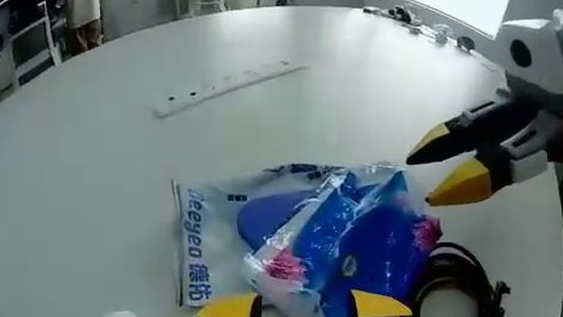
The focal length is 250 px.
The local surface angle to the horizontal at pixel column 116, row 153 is 0°.
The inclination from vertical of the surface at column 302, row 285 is 64°.
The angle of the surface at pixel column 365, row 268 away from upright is 79°.
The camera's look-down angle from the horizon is 43°.
